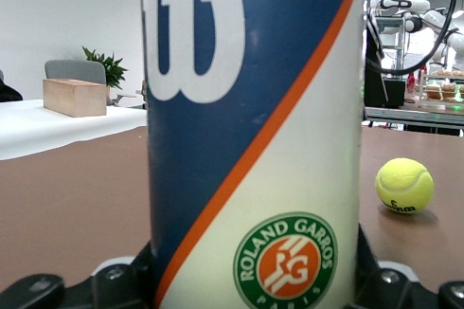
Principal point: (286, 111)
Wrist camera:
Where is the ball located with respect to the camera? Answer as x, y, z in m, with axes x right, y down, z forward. (0.139, 0.084, 0.432)
